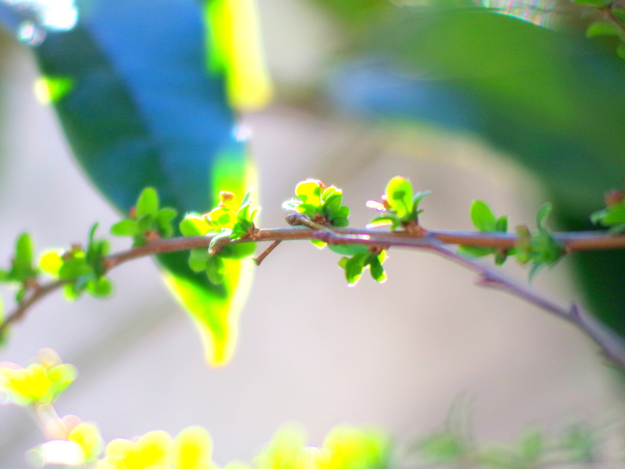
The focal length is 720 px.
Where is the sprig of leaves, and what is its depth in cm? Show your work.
Position in the image: (221, 229)
Edges: (199, 271), (249, 191)
Size in the image = √((249 - 199)² + (271 - 191)²) = 94 px
True size ≈ 2.1 cm
Depth = focal length · true size / size in the image = 720 · 2.1 / 94 = 16.1 cm
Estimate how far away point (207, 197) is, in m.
0.218
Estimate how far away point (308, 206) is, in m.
0.157
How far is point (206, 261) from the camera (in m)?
0.166
